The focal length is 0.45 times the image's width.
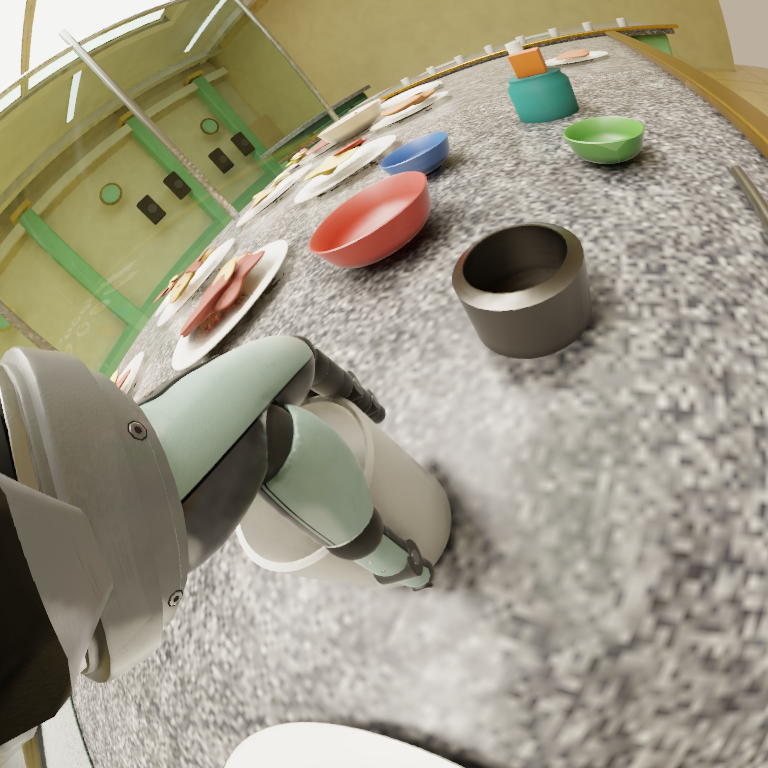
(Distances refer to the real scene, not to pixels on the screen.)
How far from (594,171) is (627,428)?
340 mm

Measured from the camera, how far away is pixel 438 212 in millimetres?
430

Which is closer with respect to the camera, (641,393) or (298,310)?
(641,393)

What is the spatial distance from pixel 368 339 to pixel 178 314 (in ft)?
3.296

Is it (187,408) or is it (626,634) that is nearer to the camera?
(187,408)

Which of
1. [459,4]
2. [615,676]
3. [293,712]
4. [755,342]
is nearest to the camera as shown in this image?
[615,676]

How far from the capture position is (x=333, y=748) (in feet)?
0.403

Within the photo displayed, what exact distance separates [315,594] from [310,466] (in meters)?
0.183

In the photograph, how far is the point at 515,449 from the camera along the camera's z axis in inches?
7.95

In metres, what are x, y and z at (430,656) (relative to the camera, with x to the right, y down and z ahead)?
(0.026, 0.155, 0.152)

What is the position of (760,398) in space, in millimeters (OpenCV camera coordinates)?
(227, 9, 117)

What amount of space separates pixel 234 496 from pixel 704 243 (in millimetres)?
358

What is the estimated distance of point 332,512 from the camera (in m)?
0.093

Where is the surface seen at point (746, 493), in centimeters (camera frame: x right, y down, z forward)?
(19.3, 5.8, 10.3)

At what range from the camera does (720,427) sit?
13.0cm

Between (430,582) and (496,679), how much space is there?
76 millimetres

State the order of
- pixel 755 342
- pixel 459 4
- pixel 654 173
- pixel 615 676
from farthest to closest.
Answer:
pixel 459 4 > pixel 654 173 > pixel 755 342 > pixel 615 676

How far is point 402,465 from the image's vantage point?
6.22 inches

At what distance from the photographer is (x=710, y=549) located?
10.3cm

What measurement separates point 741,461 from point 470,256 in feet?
0.796

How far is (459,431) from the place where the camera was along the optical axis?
0.759ft

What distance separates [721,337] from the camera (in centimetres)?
15.0
